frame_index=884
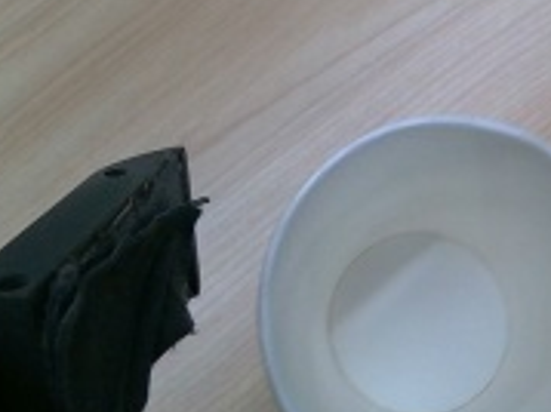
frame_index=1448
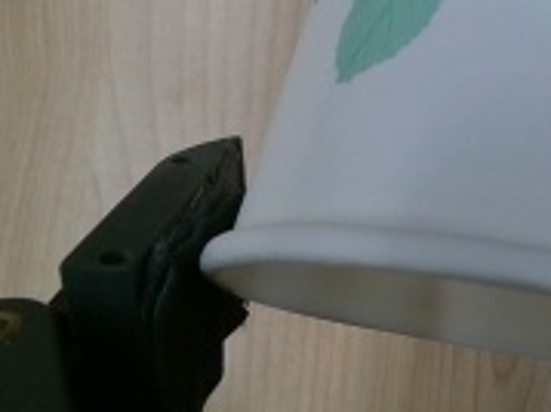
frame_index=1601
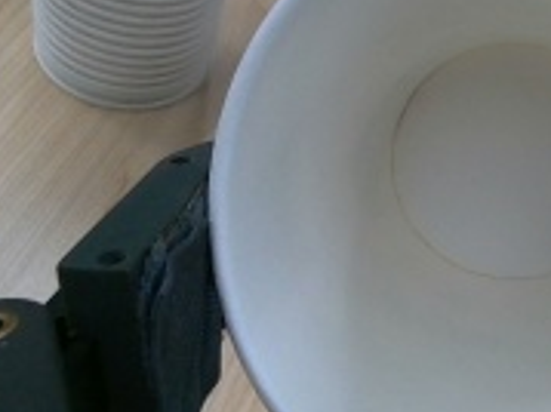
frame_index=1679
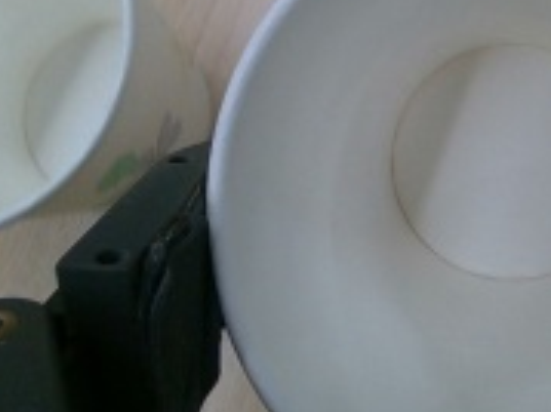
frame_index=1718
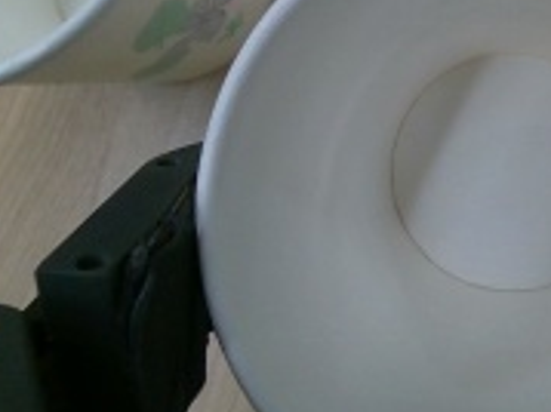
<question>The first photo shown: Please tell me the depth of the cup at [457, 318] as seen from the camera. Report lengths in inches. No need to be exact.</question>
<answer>8</answer>
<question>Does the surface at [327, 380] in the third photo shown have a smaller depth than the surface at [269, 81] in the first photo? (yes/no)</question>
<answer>Yes.</answer>
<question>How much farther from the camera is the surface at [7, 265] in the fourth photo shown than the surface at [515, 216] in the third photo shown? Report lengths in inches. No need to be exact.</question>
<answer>3</answer>
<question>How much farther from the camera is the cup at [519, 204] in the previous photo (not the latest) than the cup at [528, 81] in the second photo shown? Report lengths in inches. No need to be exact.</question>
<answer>3</answer>
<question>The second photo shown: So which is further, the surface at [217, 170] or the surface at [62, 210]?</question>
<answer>surface at [62, 210]</answer>
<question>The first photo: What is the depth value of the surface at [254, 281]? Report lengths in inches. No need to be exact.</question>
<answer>8</answer>
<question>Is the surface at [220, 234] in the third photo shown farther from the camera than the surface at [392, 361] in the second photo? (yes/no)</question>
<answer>No.</answer>
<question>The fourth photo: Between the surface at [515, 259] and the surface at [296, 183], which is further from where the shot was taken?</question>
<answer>surface at [515, 259]</answer>
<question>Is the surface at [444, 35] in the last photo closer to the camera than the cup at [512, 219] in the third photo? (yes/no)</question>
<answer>Yes.</answer>
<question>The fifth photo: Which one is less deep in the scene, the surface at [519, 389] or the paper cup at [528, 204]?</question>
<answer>surface at [519, 389]</answer>
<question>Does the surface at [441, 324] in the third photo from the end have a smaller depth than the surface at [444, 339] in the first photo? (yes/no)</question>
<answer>Yes.</answer>
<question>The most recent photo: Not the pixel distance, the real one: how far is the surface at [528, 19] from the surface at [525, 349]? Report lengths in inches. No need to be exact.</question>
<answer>2</answer>
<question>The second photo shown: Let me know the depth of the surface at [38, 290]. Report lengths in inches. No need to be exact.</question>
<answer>9</answer>
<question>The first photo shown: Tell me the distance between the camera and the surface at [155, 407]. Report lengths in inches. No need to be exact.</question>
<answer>8</answer>
